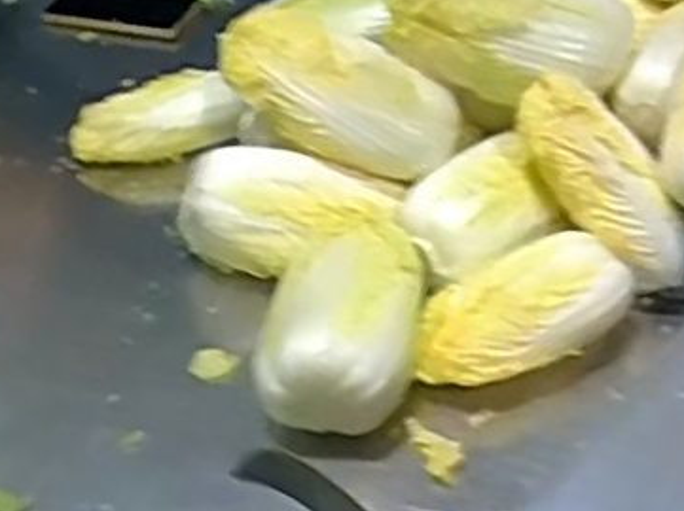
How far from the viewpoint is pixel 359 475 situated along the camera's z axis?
0.732 m

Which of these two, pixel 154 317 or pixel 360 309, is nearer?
pixel 360 309

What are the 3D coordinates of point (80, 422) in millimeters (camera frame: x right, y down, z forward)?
(-184, 118, 790)

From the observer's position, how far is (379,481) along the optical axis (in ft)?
2.387

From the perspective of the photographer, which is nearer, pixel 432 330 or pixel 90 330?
pixel 432 330

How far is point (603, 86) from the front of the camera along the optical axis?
0.826 metres

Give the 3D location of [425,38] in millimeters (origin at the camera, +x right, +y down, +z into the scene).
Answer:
(65, -170, 850)

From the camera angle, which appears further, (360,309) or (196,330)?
(196,330)

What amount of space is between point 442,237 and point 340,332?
123 mm

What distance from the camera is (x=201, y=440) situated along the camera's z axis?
31.15 inches

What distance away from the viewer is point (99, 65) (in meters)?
1.158

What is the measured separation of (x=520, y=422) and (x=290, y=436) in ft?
0.524

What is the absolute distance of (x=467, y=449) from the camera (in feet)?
2.439

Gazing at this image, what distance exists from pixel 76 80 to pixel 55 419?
1.515 feet

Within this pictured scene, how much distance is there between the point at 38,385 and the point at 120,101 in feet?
0.952

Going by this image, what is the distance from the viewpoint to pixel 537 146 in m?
0.808

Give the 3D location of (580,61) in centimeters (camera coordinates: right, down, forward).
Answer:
(18.3, -14.9, 82.2)

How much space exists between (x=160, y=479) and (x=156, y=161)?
1.173 ft

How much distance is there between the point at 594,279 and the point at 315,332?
0.205m

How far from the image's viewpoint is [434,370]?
77.6 centimetres

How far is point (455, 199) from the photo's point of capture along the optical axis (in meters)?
0.842
